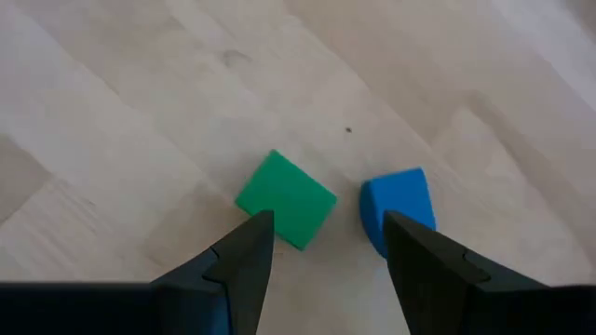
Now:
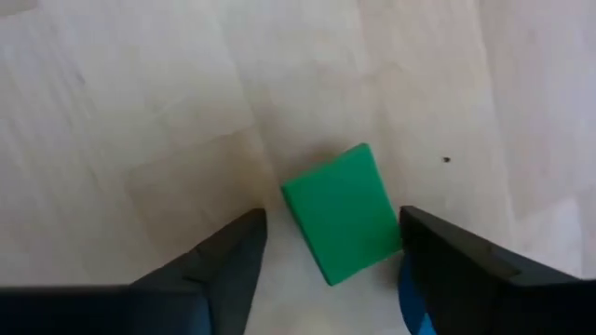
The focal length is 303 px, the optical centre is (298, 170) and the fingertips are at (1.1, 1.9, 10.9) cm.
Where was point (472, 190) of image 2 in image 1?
[380, 140]
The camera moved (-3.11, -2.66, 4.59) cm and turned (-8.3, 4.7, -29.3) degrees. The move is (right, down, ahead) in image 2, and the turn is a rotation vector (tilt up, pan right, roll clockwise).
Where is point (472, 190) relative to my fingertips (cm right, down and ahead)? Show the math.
Match in image 1: (380, 140)
Lens distortion: small
Corrected for the turn = (380, 140) rotated by (8.3, -4.7, 29.3) degrees = (371, 136)
Disparity in x = 371 - 472 = -101 px
Pixels from centre = 371 - 298 = 73 px
Depth = (focal length × move right - pixels from centre × move ahead) / disparity = (303 × (-3.11) - 73 × 4.59) / (-101) = (-942.33 - 335.07) / (-101) = -1277.4 / (-101) = 12.6 cm
Right of the camera = (x - centre x) × depth / focal length = (472 - 298) × 12.6 / 303 = 7.2 cm
Down from the camera = (y - centre y) × depth / focal length = (190 - 170) × 12.6 / 303 = 0.8 cm
Offset = (right, down, depth) - fingertips = (7.2, 0.8, 12.6) - (1.1, 1.9, 10.9) = (6.1, -1.1, 1.7) cm
If I closed now, would that point be between the fingertips? no
